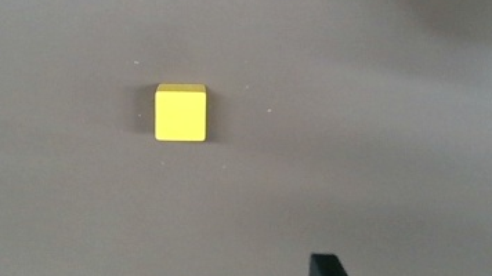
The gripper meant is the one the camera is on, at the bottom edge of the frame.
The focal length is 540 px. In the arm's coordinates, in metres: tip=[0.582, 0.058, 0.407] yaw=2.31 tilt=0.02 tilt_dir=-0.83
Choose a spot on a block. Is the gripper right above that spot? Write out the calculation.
Block: at (180, 113)
Going straight down, the gripper lands at: (185, 88)
Gap right in the picture ≈ -0.005 m
Gap up in the picture ≈ -0.024 m
Picture right, in the arm's axes = (cos(yaw), sin(yaw)) = (cos(2.31), sin(2.31)) = (-0.674, 0.739)
Picture up, in the arm's axes = (-sin(yaw), cos(yaw)) = (-0.739, -0.674)
Move = gap right × picture right + gap up × picture up = -0.005 × (-0.674, 0.739) + (-0.024) × (-0.739, -0.674) = (0.021, 0.012) m
New position = tip + move = (0.582, 0.058) + (0.021, 0.012) = (0.603, 0.070) m
Length of the move = √(0.021² + 0.012²) = 0.024 m
Lined up (within 0.02 m)? 0.024 ≥ 0.02, so no
